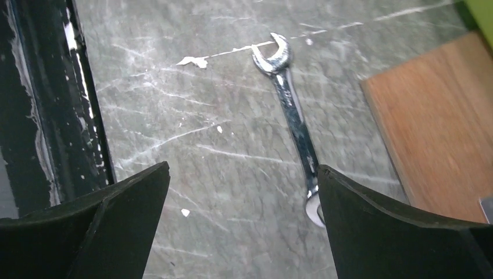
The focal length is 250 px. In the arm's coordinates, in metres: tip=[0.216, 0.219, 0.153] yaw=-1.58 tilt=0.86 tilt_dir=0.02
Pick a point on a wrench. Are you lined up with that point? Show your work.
Wrench: at (272, 66)
Spot straight below the gripper: (250, 152)
Offset right in the image ≈ 0.025 m
Offset up in the image ≈ 0.096 m
Image right, in the arm's axes = (cos(yaw), sin(yaw)) = (cos(-1.58), sin(-1.58)) = (-0.009, -1.000)
Image up, in the arm's axes = (-sin(yaw), cos(yaw)) = (1.000, -0.009)
Move = offset right × image right + offset up × image up = 0.025 × (-0.009, -1.000) + 0.096 × (1.000, -0.009) = (0.096, -0.026) m
Target = tip + move = (0.216, 0.219) + (0.096, -0.026) = (0.312, 0.193) m
Length of the move = √(0.096² + (-0.026)²) = 0.099 m
Lined up (within 0.02 m)? 0.099 ≥ 0.02, so no
